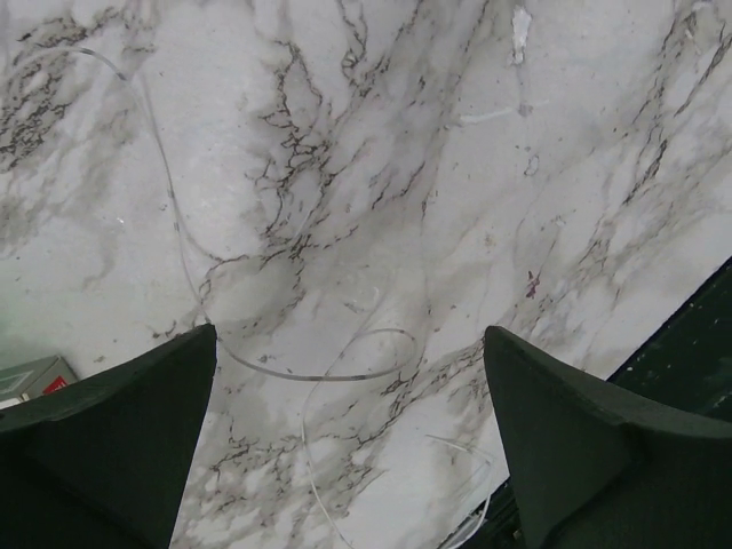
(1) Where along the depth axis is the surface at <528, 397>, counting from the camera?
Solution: 10.7 centimeters
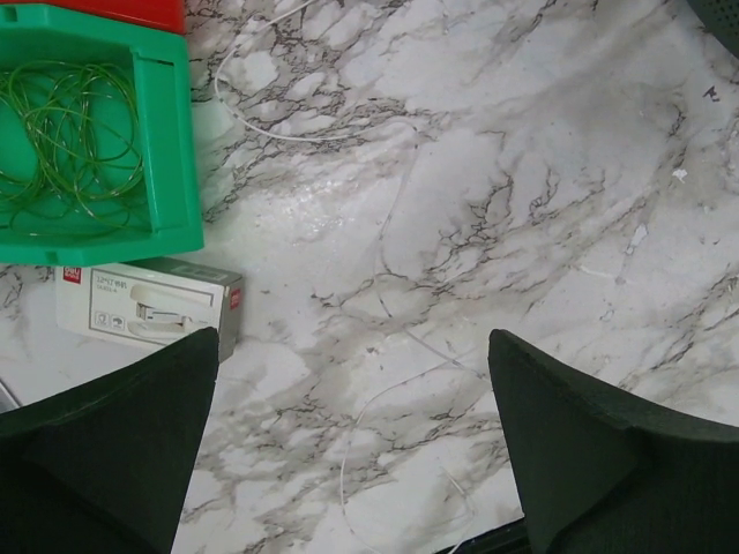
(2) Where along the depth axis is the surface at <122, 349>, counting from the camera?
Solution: 32.9 centimeters
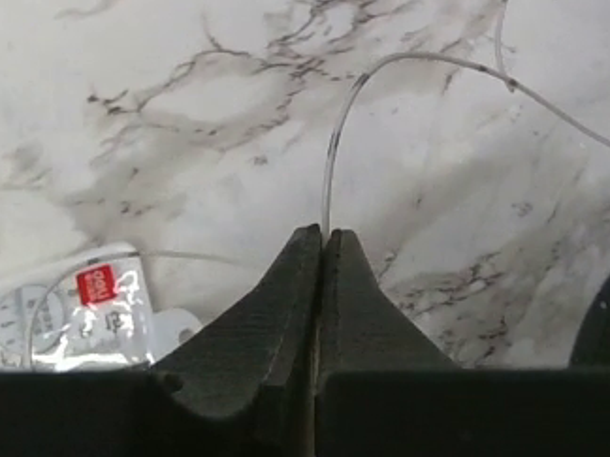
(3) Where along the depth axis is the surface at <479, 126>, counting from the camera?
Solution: 29.7 centimeters
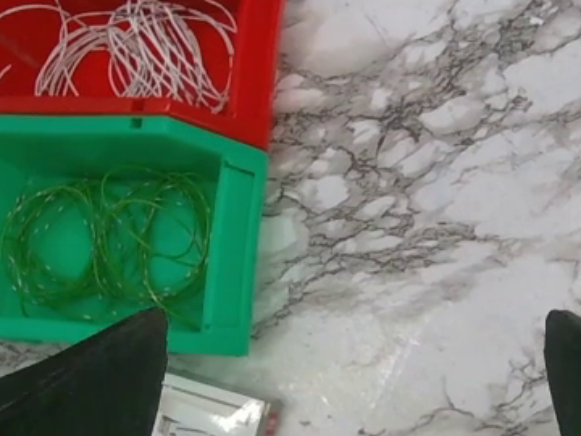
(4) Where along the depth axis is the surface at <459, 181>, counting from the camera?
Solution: 37.9 centimeters
